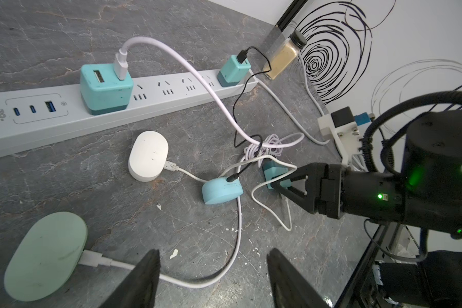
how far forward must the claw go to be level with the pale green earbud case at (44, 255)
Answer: Approx. 2.5 centimetres
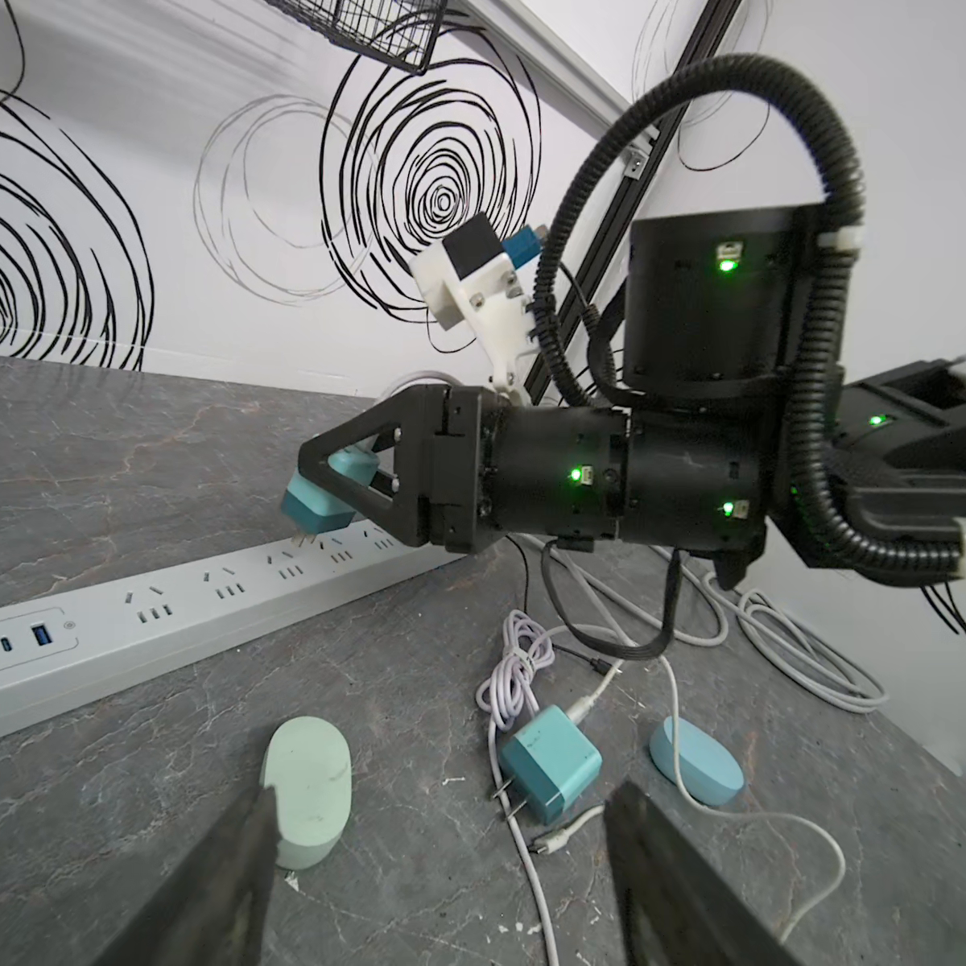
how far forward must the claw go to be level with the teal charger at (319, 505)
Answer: Approx. 18.0 centimetres
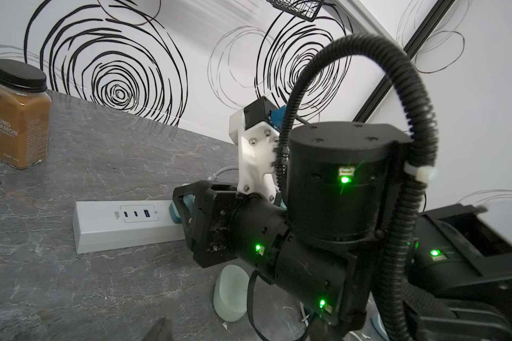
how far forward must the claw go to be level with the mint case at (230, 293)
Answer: Approx. 12.4 centimetres
